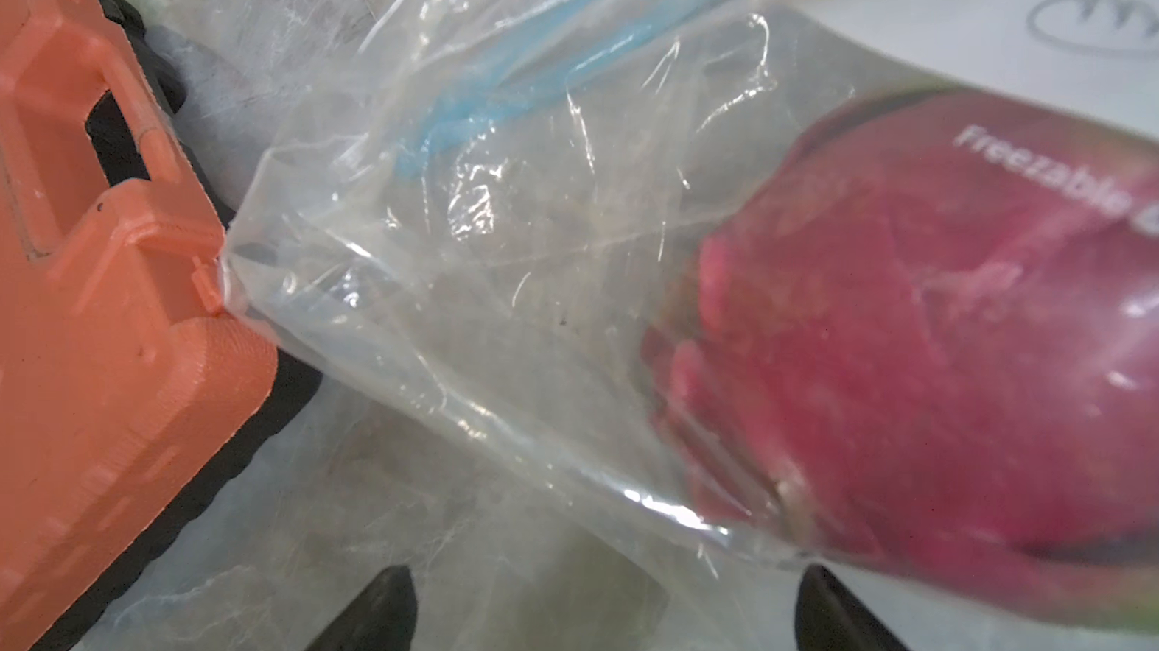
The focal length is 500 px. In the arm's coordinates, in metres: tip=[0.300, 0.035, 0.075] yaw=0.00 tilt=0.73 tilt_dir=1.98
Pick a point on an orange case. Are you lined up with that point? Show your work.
Orange case: pixel (81, 370)
Going straight down, the gripper lands at: (671, 527)
Gap right in the image ≈ -0.192 m
Gap up in the image ≈ 0.048 m
Image right, in the arm's axes = (cos(yaw), sin(yaw)) = (cos(0.00), sin(0.00)) = (1.000, 0.000)
Image up, in the arm's axes = (-sin(yaw), cos(yaw)) = (0.000, 1.000)
Move = gap right * image right + gap up * image up = -0.192 * (1.000, 0.000) + 0.048 * (0.000, 1.000) = (-0.192, 0.048) m
Goal = tip + move = (0.300, 0.035) + (-0.192, 0.048) = (0.108, 0.083) m
Length of the move = sqrt((-0.192)^2 + 0.048^2) = 0.198 m
Lined up (within 0.02 m)? 0.198 >= 0.02, so no
